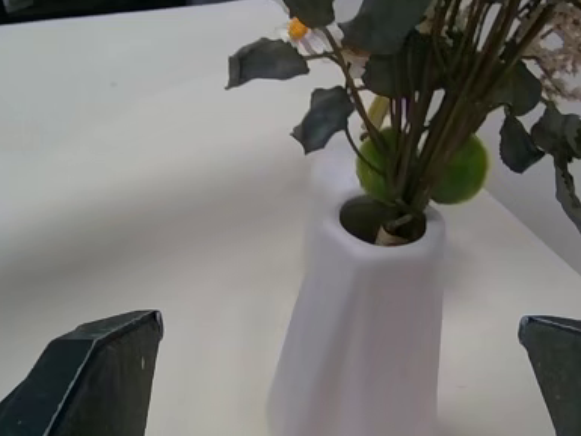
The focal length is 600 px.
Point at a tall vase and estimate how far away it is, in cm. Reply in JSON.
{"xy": [353, 385], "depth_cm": 22.5}
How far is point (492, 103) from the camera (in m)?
0.174
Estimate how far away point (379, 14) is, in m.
0.160
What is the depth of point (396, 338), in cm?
21.3
